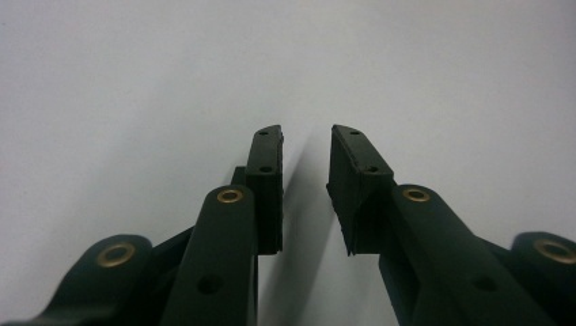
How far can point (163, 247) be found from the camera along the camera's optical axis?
64 millimetres

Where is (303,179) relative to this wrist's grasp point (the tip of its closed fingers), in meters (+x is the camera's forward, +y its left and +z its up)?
(0.011, -0.001, -0.011)

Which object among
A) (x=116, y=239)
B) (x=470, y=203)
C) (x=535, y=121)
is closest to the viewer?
(x=116, y=239)

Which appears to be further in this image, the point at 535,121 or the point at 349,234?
the point at 535,121

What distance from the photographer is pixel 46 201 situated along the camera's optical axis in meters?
0.107

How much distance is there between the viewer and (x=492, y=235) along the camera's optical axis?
11.2 cm

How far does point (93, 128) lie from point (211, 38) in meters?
0.070

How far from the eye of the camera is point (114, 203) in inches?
4.27

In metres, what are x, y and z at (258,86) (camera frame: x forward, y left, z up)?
(0.138, 0.014, 0.036)

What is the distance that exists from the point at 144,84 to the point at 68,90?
0.105 feet

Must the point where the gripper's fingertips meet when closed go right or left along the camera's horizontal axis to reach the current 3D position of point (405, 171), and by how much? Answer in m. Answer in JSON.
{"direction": "right", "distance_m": 0.044}

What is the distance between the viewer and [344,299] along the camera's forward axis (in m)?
0.100

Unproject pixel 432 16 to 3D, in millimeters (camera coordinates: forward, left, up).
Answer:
(169, -84, 85)

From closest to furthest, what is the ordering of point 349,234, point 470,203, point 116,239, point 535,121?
point 116,239
point 349,234
point 470,203
point 535,121

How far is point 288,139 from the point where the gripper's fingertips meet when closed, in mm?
20

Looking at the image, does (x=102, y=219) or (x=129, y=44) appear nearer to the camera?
(x=102, y=219)

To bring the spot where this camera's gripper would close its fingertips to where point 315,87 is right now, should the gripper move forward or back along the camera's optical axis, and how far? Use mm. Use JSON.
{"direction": "forward", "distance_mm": 32}

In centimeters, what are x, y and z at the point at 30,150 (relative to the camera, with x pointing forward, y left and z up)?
(11.5, 10.1, 0.5)

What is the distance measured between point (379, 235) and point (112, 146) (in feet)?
0.350

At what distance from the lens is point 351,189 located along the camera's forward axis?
8.4cm

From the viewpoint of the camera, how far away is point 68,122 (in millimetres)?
122

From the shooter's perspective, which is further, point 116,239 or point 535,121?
point 535,121

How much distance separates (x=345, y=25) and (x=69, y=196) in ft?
0.498

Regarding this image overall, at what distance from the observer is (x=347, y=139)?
0.308 feet

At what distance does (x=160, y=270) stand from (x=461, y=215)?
111 mm

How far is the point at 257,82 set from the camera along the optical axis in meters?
0.139

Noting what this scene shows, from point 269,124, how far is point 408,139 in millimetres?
62
